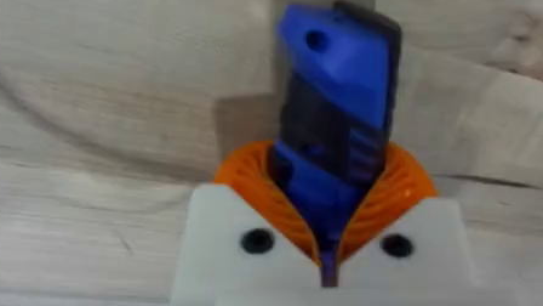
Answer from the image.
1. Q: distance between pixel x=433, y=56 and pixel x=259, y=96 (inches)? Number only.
3
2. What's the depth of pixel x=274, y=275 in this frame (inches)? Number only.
5
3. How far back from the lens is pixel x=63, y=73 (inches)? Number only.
7
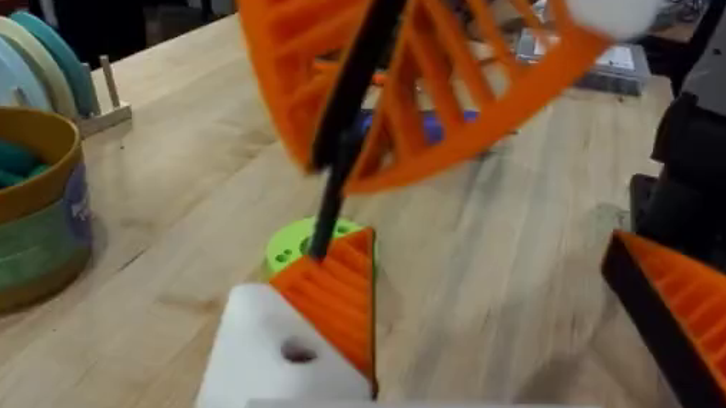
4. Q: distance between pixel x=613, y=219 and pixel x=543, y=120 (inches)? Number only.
9
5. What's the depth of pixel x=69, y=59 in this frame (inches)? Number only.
21
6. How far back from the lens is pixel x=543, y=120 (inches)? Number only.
27
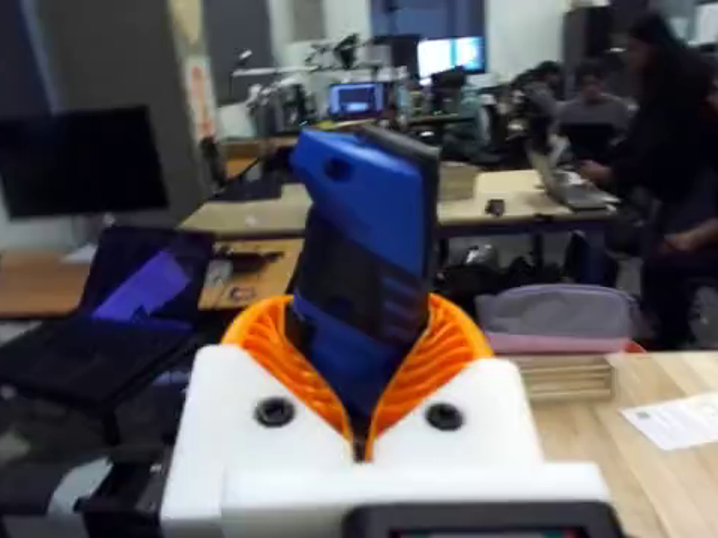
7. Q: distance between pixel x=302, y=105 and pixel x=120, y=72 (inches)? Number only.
65
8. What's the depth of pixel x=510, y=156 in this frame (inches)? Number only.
187
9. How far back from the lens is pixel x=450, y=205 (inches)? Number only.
99
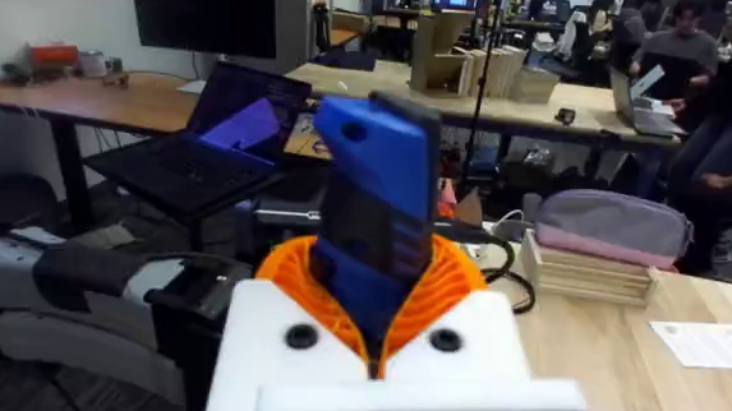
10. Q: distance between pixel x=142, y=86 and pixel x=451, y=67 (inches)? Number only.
55
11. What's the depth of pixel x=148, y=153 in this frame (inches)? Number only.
39
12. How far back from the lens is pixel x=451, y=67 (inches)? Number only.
90
